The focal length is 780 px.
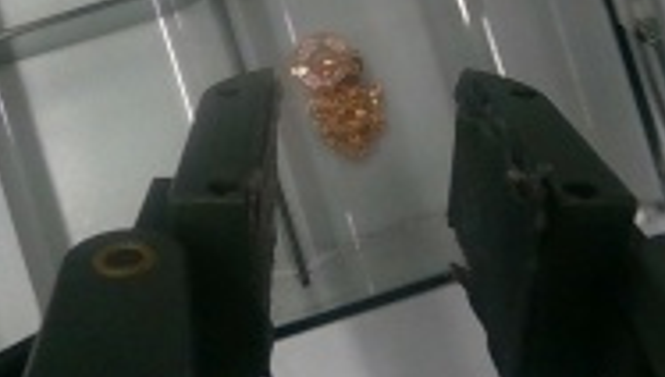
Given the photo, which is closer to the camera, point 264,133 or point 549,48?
point 264,133

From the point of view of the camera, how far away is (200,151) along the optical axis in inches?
3.39

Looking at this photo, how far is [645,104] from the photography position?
127 millimetres

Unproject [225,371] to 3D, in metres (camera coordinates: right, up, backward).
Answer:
(-0.011, -0.019, -0.083)

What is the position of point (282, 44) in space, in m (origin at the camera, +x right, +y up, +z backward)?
(-0.011, 0.031, -0.163)

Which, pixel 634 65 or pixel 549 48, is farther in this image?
pixel 549 48

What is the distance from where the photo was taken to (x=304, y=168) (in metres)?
0.17

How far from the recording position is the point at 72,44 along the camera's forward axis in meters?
0.16

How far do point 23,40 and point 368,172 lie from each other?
0.256 feet

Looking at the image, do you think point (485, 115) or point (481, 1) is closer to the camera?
point (485, 115)

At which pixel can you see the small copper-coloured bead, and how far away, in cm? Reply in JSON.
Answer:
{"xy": [336, 94], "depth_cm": 16.4}

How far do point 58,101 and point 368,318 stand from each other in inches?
3.19

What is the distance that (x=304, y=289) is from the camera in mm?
162

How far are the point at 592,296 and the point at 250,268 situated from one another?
0.111 ft

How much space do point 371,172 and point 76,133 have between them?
0.06 m

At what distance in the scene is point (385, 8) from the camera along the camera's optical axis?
165 millimetres

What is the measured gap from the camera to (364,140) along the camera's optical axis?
16.6 cm

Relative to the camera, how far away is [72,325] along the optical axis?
0.210 feet
